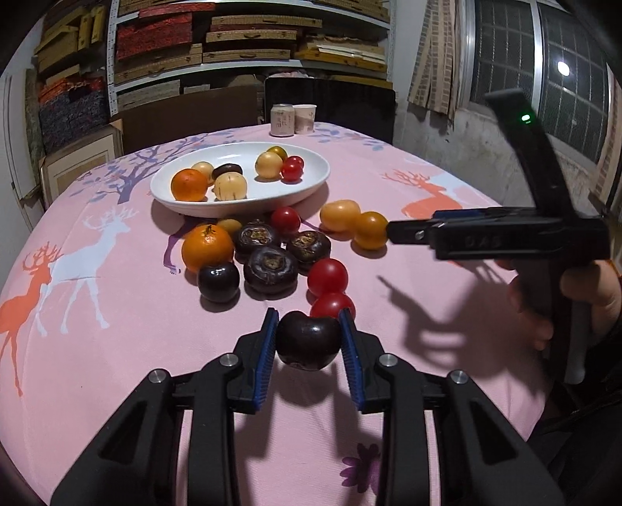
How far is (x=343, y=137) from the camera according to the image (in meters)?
0.599

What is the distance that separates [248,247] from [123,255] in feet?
0.494

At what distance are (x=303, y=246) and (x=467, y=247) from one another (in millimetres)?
130

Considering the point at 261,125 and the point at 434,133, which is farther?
the point at 434,133

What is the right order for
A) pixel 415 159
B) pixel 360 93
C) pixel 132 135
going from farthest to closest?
pixel 360 93, pixel 132 135, pixel 415 159

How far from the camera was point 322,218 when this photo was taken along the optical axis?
24.2cm

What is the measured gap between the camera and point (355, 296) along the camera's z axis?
0.188 meters

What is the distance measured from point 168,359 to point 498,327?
26.9 cm

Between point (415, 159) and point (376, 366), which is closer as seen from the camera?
point (376, 366)

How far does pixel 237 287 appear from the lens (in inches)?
6.84

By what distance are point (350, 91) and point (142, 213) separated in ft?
5.083

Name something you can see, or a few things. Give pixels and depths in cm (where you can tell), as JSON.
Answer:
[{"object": "dark plum", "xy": [308, 339], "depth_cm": 10.1}, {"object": "pink deer-print tablecloth", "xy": [117, 343], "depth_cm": 13.0}, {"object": "white oval plate", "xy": [311, 183]}]

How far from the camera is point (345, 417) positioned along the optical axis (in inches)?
4.47

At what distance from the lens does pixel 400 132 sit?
1635 mm

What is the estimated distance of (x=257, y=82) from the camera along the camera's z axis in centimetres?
119.7

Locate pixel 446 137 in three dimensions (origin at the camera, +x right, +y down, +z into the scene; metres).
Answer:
(0.951, -0.810, 1.288)

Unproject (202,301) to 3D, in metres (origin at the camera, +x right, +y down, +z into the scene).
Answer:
(-0.083, 0.036, 0.174)

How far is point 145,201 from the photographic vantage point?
295 millimetres
